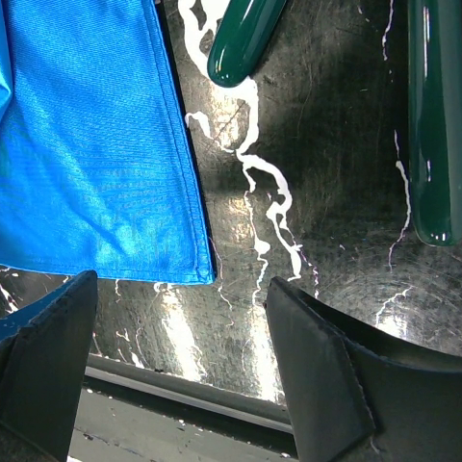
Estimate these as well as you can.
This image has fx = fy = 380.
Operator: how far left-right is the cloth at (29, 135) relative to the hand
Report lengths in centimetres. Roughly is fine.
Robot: Left by 8 cm
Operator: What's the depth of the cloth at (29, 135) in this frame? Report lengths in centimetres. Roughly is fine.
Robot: Around 20 cm
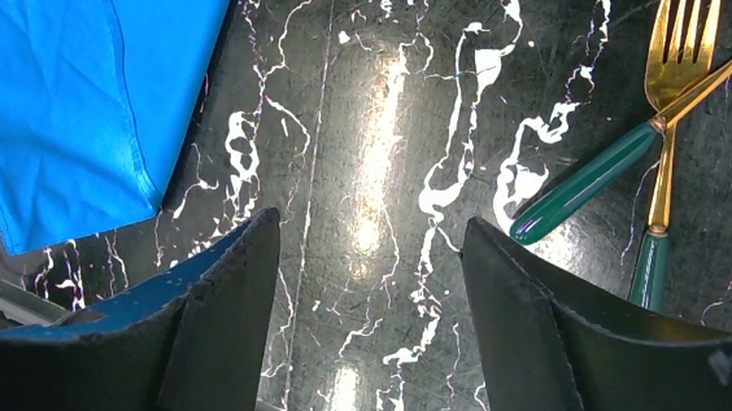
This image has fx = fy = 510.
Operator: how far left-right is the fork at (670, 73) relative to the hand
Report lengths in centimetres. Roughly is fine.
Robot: Right by 13 cm
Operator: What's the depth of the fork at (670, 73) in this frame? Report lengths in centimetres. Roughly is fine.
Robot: Around 22 cm
